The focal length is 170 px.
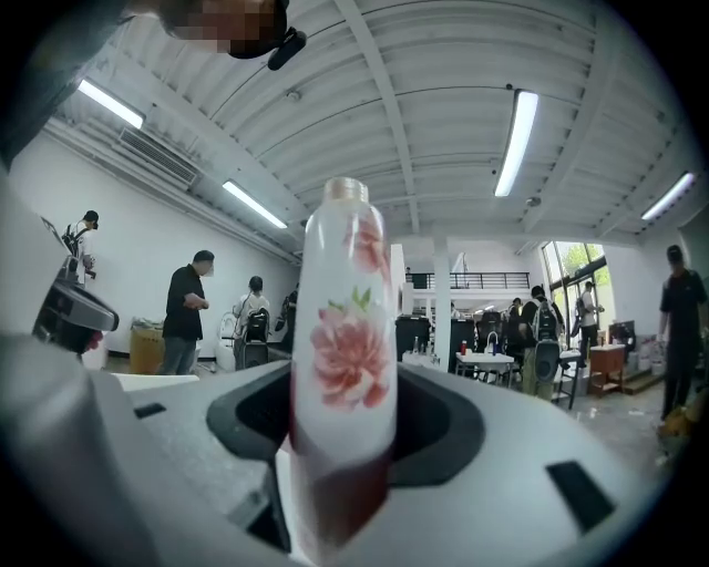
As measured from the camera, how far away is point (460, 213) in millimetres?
2278

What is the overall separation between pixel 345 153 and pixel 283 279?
342.9cm

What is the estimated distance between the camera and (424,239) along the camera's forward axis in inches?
107.99

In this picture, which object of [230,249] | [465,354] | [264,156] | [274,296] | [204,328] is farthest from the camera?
[274,296]

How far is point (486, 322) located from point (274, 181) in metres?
3.90

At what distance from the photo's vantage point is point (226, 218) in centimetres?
240.4

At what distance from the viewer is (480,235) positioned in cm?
231.1

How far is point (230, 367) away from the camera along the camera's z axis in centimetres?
236.3

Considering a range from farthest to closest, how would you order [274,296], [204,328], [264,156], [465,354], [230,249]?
[274,296]
[230,249]
[204,328]
[465,354]
[264,156]

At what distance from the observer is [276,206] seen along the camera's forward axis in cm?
255.5

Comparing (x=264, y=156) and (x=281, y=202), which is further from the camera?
(x=281, y=202)

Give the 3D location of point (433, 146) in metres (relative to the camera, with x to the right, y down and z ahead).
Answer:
(0.864, -1.425, 1.371)

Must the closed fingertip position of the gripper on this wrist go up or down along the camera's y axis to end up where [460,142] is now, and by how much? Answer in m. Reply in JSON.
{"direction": "up", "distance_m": 1.486}

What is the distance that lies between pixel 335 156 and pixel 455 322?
2.86 m

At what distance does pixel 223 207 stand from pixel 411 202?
3.31 m

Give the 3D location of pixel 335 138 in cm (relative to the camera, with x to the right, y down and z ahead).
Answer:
(-17.1, -149.8, 143.3)

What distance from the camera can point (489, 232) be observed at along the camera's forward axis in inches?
88.86

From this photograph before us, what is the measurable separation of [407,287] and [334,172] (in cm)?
297.9

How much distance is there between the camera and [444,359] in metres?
2.07

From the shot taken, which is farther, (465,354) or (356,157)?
(465,354)

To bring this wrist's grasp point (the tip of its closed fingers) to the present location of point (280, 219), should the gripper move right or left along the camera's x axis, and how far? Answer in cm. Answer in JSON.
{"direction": "left", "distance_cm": 111.2}

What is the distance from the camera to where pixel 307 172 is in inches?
74.52

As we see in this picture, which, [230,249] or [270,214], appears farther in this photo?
[230,249]

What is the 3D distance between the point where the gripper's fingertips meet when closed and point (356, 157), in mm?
2135

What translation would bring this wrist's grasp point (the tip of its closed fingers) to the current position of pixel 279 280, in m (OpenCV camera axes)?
(-1.847, -0.088, 4.022)

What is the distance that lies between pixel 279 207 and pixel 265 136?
4.226 feet

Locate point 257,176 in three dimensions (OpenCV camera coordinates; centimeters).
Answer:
(-128.9, -145.0, 189.9)
